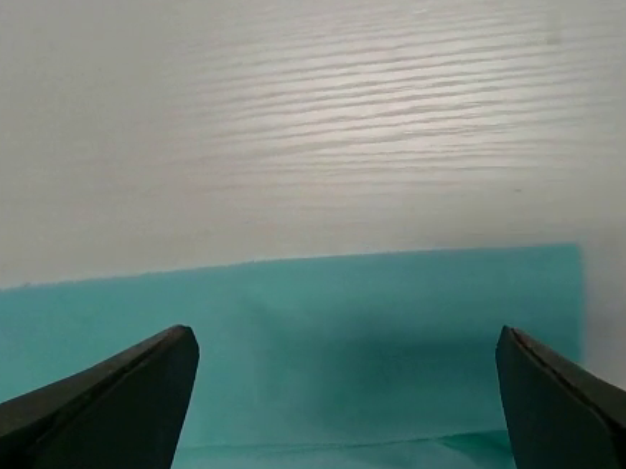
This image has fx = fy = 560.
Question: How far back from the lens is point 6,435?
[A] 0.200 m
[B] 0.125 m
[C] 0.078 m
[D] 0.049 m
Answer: C

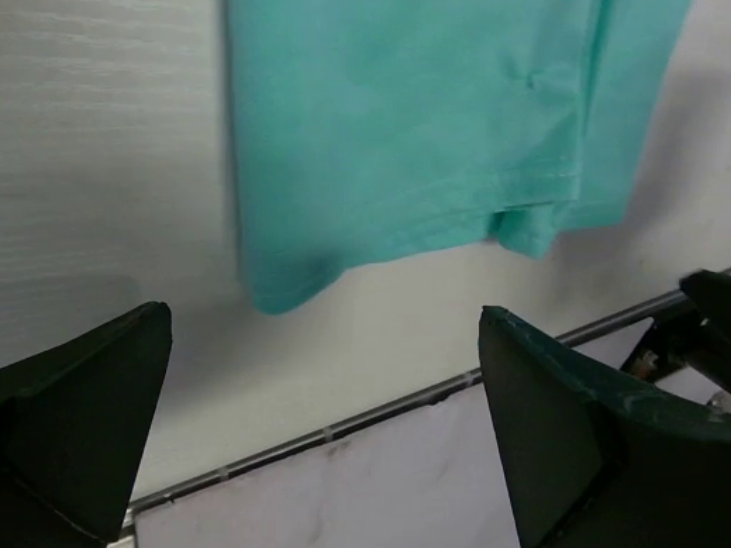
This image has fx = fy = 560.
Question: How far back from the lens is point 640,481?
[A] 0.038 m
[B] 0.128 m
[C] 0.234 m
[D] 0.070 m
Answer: D

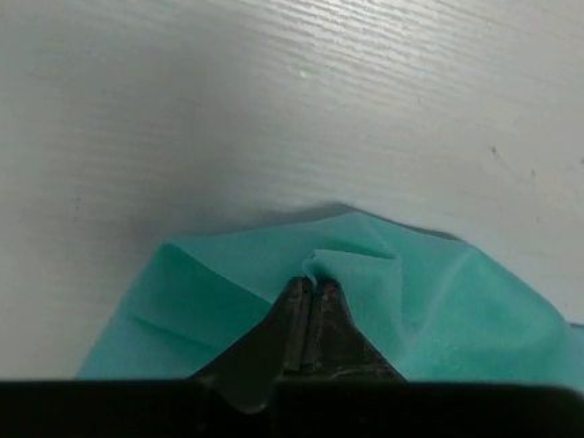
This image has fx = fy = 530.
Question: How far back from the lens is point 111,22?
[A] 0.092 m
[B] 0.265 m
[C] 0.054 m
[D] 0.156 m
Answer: D

